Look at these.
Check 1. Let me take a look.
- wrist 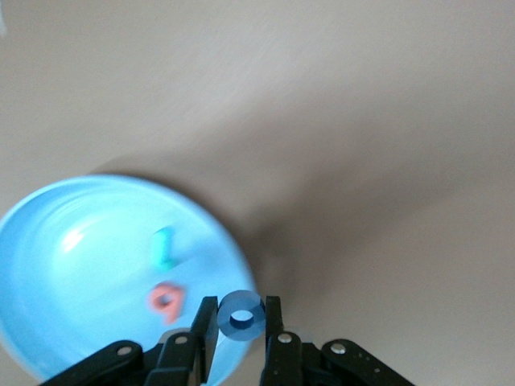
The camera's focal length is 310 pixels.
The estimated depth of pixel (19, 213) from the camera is 208 mm.
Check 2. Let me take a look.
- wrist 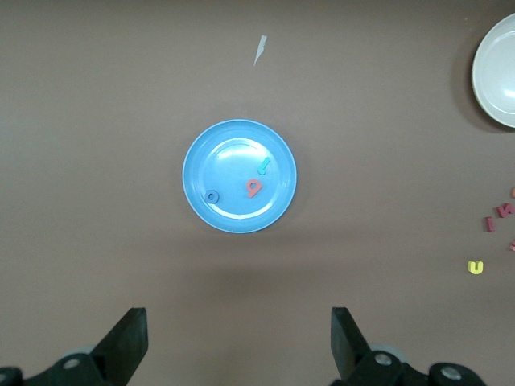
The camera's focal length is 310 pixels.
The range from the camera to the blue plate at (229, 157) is 554 mm.
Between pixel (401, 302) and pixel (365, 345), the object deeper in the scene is pixel (401, 302).
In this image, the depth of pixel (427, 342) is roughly 594 mm.
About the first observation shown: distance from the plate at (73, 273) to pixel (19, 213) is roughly 60 mm
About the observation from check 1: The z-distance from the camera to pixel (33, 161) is 221 mm.
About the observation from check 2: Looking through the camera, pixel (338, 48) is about 542 mm away.
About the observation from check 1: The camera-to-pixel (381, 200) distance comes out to 226 mm.
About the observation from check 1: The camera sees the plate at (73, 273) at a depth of 240 mm.
